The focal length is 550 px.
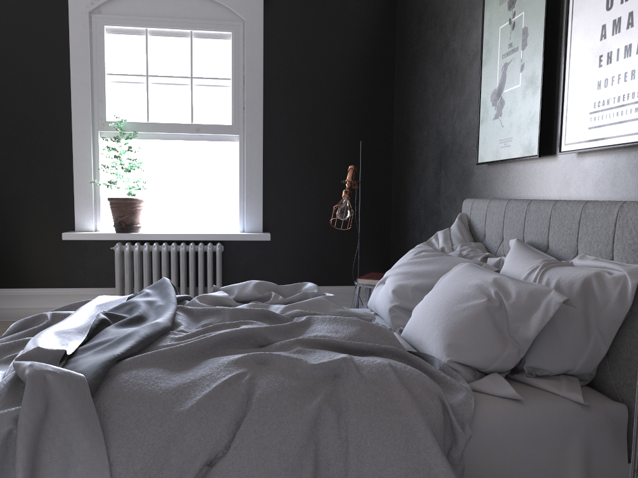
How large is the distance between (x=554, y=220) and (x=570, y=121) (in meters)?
0.49

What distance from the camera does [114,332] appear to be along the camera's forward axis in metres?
2.33

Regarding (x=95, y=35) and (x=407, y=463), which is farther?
(x=95, y=35)

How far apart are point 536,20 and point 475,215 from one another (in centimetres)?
112

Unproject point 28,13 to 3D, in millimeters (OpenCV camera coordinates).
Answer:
(-2803, -2284, 5327)

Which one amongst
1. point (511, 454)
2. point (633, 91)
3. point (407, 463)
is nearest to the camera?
point (407, 463)

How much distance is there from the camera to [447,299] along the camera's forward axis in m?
2.32

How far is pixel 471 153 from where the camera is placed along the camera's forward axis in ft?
12.7

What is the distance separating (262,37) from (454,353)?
434 centimetres

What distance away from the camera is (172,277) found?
5.37 meters

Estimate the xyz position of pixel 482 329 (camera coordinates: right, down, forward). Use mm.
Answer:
(634, 309, 2141)

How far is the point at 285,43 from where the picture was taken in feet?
18.6

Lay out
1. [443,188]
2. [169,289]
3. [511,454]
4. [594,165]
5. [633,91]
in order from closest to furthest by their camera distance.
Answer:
[511,454], [633,91], [594,165], [169,289], [443,188]

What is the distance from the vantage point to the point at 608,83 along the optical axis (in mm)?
2330

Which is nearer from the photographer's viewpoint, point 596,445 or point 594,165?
point 596,445

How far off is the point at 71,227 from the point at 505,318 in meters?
4.73

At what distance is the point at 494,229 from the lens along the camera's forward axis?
3.12 m

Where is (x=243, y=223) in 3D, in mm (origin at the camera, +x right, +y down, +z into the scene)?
(-775, -278, 5703)

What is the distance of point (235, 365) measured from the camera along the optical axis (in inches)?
78.8

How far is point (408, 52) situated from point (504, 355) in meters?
4.00

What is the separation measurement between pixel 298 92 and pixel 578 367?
14.3 ft

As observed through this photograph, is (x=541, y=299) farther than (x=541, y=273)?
No

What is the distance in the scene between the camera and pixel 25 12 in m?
5.32
